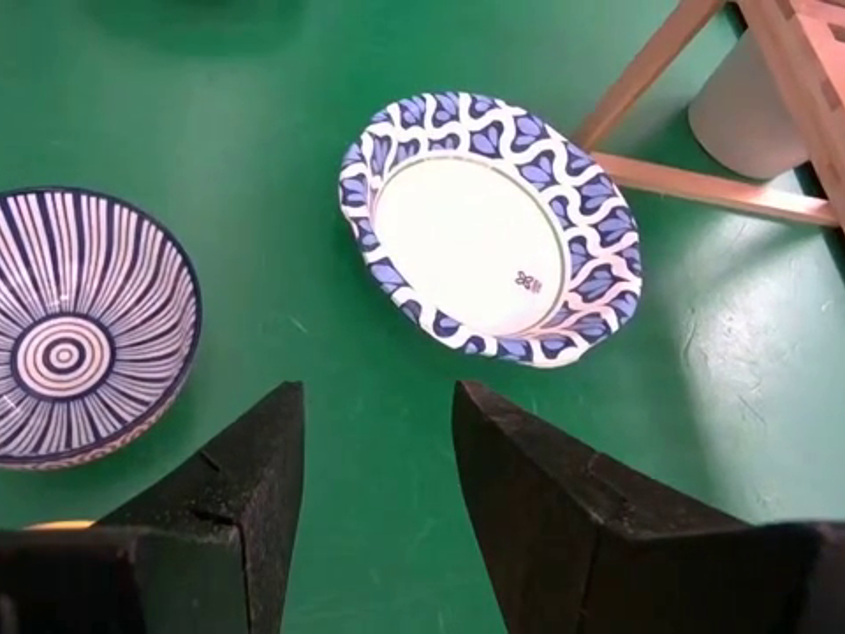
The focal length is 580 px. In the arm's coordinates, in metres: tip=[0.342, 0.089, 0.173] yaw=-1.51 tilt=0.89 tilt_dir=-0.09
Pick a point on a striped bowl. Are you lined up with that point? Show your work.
Striped bowl: pixel (34, 335)
Going straight down, the gripper lands at: (294, 548)
Offset right in the image ≈ -0.127 m
Offset up in the image ≈ 0.086 m
Image right, in the arm's axes = (cos(yaw), sin(yaw)) = (cos(-1.51), sin(-1.51)) = (0.061, -0.998)
Image up, in the arm's axes = (-sin(yaw), cos(yaw)) = (0.998, 0.061)
Move = offset right × image right + offset up × image up = -0.127 × (0.061, -0.998) + 0.086 × (0.998, 0.061) = (0.078, 0.132) m
Target = tip + move = (0.342, 0.089) + (0.078, 0.132) = (0.420, 0.221) m
Length of the move = √(0.078² + 0.132²) = 0.153 m
Lined up (within 0.02 m)? 0.153 ≥ 0.02, so no
